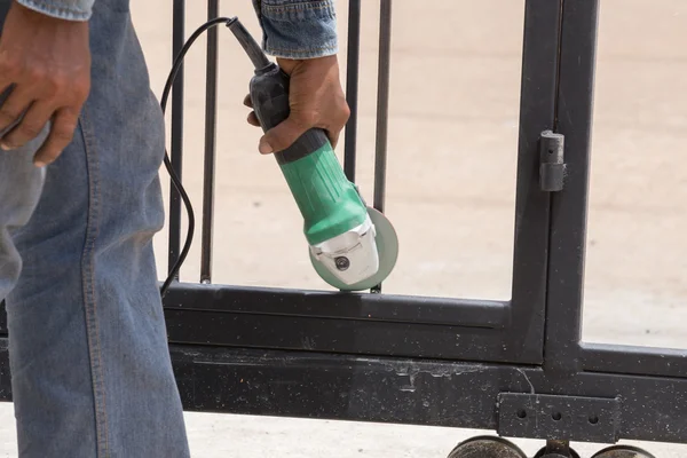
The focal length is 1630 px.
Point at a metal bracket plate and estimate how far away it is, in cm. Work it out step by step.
Position in the image: (559, 417)
Edge pixels: (498, 413), (620, 421)
Size in pixels = sqrt((620 - 498)^2 + (421 - 413)^2) = 122 px
True size: about 14.6 cm
Depth = focal length * true size / size in pixels = 1630 * 14.6 / 122 = 195.1 cm
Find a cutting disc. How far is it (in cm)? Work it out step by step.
Position in the image: (383, 250)
Edge pixels: (333, 286), (395, 233)
Size in pixels = sqrt((395 - 333)^2 + (286 - 233)^2) = 82 px
True size: about 9.8 cm
Depth = focal length * true size / size in pixels = 1630 * 9.8 / 82 = 194.8 cm
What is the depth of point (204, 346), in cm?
201.2
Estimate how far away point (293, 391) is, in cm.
200.0
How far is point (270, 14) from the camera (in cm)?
169.9
